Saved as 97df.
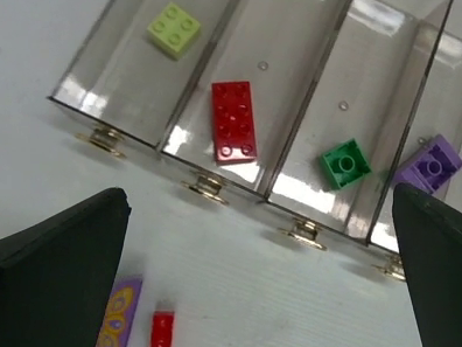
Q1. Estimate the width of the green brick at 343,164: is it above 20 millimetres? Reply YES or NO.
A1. YES

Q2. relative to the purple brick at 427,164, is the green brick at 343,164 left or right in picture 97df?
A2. left

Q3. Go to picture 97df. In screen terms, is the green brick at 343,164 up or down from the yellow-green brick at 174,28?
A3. down

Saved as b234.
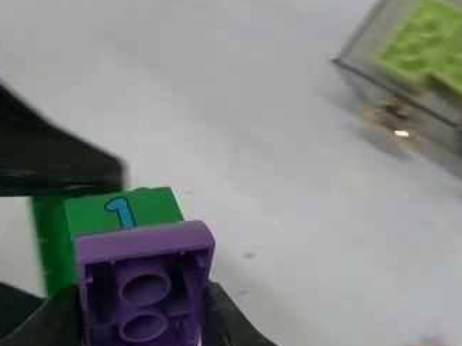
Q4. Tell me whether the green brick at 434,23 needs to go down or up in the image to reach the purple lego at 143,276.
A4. down

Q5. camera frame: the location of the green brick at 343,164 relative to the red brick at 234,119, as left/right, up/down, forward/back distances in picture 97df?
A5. right by 89 millimetres, down by 36 millimetres and forward by 21 millimetres

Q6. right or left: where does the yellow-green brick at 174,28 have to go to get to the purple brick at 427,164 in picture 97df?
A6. right

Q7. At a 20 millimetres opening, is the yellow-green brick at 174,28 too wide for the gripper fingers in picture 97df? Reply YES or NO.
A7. YES

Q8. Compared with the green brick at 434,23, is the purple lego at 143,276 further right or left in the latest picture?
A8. left

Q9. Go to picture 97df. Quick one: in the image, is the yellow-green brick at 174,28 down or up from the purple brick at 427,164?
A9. up

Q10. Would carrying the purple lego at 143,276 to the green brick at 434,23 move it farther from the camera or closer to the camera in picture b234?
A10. farther

